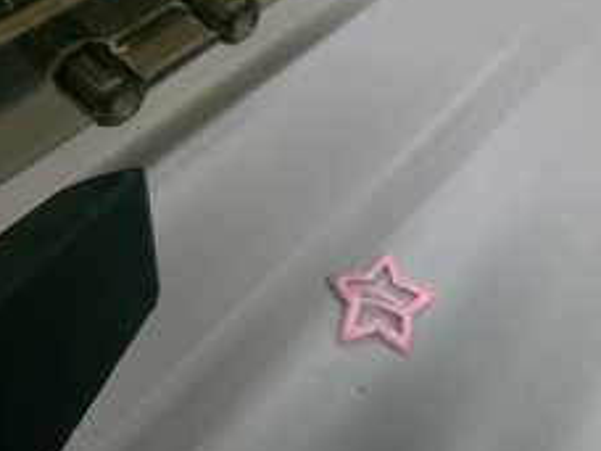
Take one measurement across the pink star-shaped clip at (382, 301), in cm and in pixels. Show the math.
Physical size ≈ 2.5 cm
Edges: (336, 293), (424, 309)
Size in pixels = √((424 − 336)² + (309 − 293)²) = 89 px
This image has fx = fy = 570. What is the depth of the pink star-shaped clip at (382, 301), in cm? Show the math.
Depth = focal length × physical size / size in pixels = 570 × 2.5 / 89 = 16.0 cm
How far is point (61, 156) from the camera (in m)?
0.176
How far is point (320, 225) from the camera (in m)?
0.172
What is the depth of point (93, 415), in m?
0.139
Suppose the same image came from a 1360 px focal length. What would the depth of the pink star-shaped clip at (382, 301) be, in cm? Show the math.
Depth = focal length × physical size / size in pixels = 1360 × 2.5 / 89 = 38.2 cm
